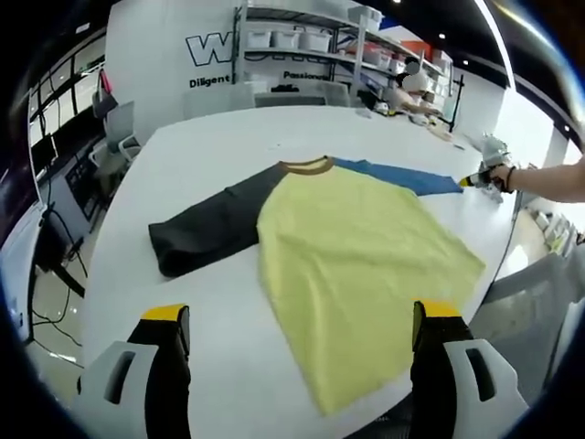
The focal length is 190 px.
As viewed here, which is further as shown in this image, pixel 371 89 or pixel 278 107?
pixel 371 89

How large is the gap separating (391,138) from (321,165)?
48.4 centimetres

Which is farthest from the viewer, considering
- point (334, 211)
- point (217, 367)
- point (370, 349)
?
point (334, 211)

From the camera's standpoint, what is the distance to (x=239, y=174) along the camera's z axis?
15.58 inches

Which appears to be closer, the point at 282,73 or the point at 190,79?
the point at 190,79

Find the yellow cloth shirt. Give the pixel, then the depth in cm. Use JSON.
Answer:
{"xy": [352, 265], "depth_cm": 24.4}

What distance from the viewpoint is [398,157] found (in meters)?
0.540

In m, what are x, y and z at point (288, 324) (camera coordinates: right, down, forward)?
(-0.010, 0.112, 0.186)

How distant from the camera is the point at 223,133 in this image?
59.7 cm

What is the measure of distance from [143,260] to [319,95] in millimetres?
2421

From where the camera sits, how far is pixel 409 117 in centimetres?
118.1

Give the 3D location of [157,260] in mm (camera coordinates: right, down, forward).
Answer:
(-197, 58, 218)

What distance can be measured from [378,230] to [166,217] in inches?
14.38

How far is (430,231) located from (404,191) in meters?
0.123

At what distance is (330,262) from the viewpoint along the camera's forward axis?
24.6 cm

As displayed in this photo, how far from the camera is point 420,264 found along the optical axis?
247mm

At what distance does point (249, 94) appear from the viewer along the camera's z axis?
39.28 inches

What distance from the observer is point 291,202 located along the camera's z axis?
33.0cm
